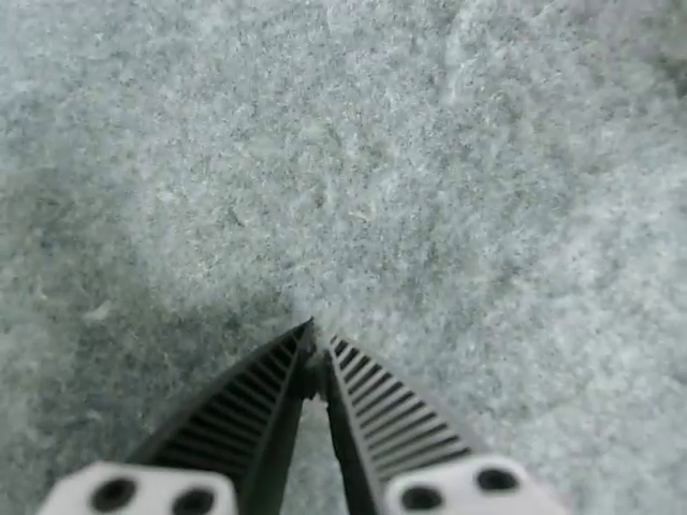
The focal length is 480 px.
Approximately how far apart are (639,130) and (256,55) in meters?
0.121

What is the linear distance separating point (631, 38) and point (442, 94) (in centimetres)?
5.9

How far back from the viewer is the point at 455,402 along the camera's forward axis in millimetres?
134

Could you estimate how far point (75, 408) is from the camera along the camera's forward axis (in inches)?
5.84

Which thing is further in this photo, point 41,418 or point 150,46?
point 150,46

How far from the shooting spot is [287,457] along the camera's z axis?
10.4 cm

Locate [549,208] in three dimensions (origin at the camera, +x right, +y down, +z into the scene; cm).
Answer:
(6.0, -1.4, 14.0)

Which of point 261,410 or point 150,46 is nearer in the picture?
point 261,410

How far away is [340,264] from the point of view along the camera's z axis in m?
0.146

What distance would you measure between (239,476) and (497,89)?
0.129 meters

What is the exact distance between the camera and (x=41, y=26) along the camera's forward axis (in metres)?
0.178

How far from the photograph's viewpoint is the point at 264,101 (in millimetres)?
160

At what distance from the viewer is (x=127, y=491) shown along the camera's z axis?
7.2 cm

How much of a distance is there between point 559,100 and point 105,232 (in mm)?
148

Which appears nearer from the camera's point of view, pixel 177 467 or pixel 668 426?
pixel 177 467

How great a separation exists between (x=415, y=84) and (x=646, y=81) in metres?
0.068

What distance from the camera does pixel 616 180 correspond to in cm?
13.9

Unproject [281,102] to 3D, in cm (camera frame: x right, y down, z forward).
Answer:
(-2.0, -5.1, 15.9)

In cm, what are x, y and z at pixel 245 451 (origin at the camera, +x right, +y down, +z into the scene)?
(-1.7, 3.4, 8.7)

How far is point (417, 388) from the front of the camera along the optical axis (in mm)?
99

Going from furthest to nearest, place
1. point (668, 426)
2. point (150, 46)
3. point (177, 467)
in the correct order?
1. point (150, 46)
2. point (668, 426)
3. point (177, 467)

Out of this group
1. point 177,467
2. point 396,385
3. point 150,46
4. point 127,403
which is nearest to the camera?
point 177,467

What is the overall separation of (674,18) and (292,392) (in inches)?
6.17
